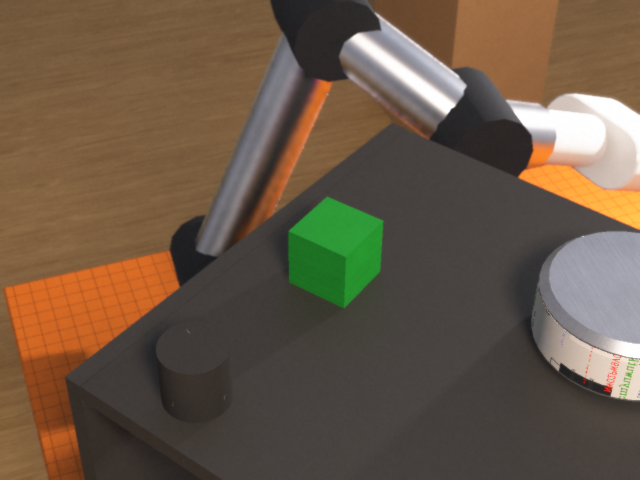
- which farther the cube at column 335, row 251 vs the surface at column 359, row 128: The surface at column 359, row 128.
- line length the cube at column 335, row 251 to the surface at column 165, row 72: 103.6 in.
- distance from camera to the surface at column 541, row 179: 51.2 in.
